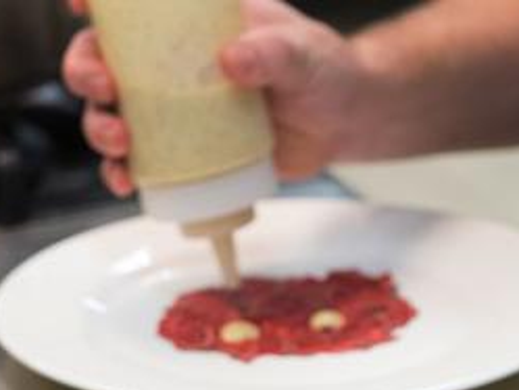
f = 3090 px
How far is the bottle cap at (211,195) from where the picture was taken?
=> Around 4.7 ft.
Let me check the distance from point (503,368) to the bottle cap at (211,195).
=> Around 0.5 ft.
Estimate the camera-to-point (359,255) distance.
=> Around 5.1 ft.
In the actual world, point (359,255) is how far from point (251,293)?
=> Around 0.3 ft.
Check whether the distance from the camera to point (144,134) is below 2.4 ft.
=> No.
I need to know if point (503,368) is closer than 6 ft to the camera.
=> Yes.
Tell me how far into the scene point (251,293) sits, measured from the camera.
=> Around 4.9 ft.
